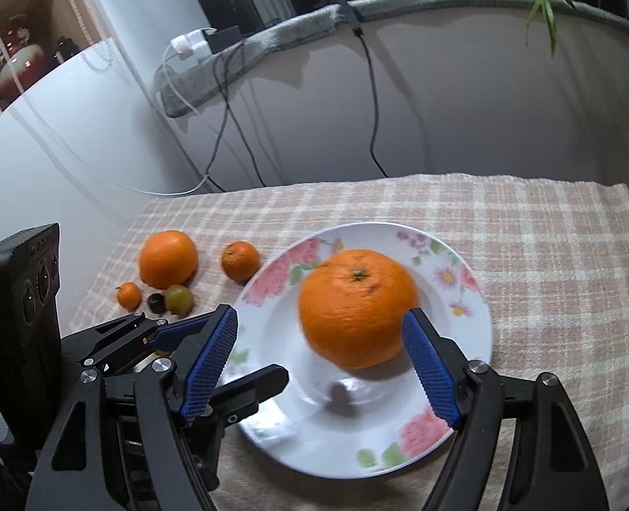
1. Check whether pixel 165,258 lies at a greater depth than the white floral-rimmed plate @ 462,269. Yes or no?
yes
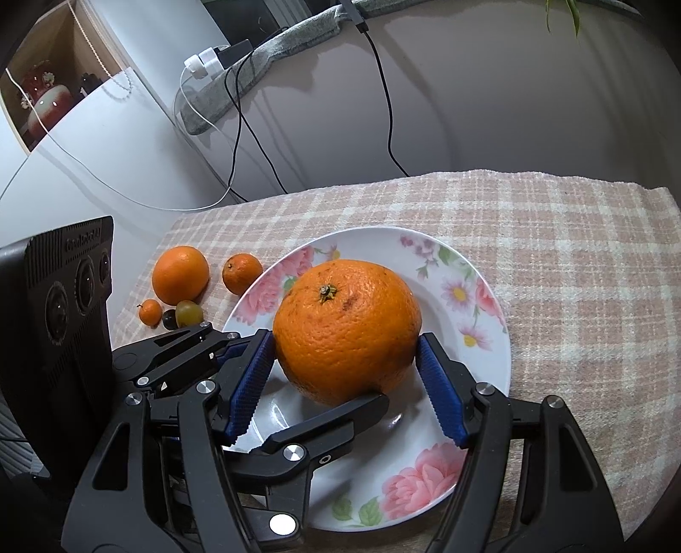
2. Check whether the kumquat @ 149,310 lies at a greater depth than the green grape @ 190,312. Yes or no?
yes
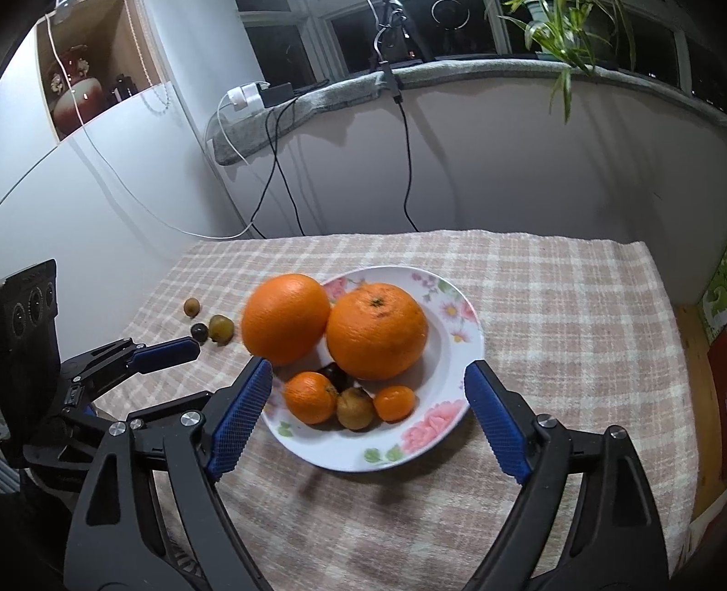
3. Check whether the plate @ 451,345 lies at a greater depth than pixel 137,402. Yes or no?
no
